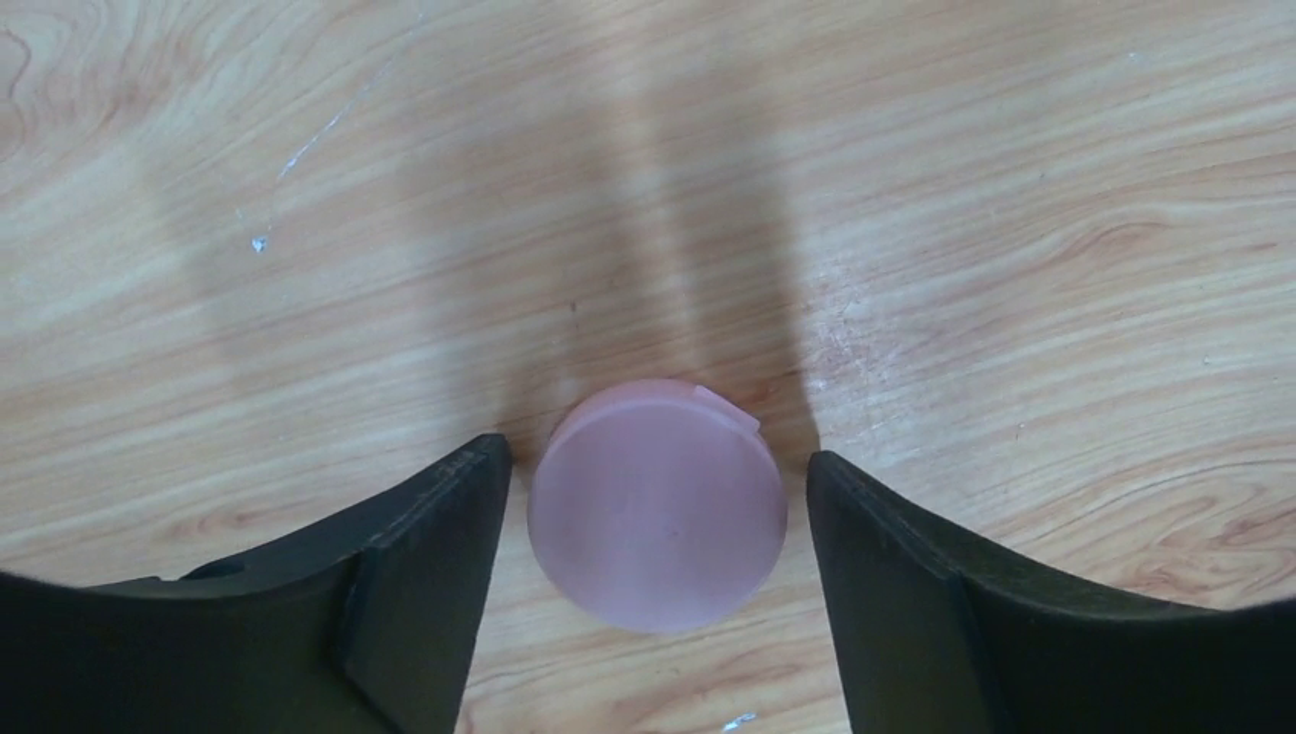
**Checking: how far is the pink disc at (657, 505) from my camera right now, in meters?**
0.138 meters

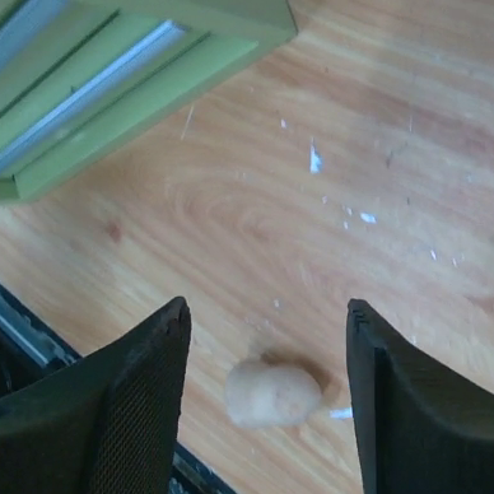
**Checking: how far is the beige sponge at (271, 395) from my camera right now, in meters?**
0.293 meters

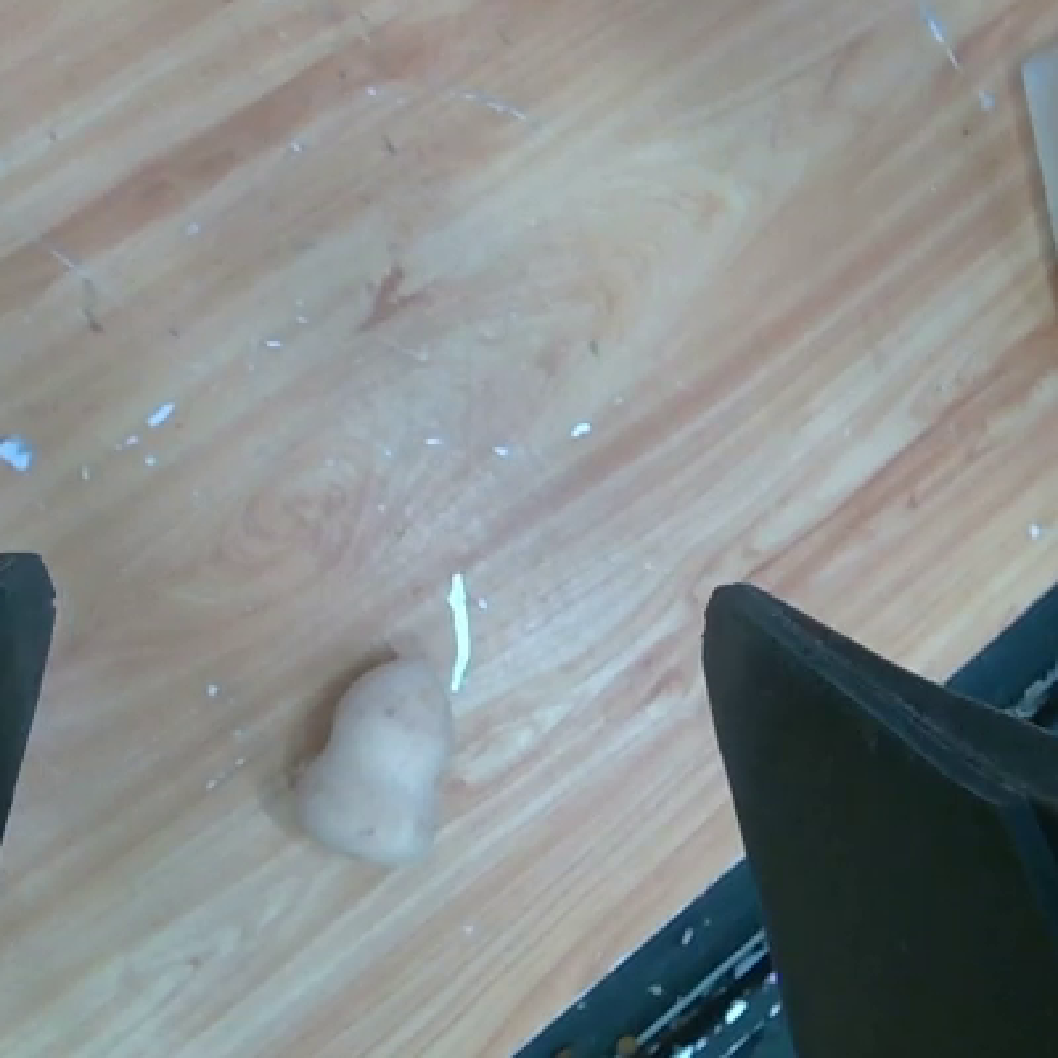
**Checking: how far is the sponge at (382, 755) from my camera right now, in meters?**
0.296 meters

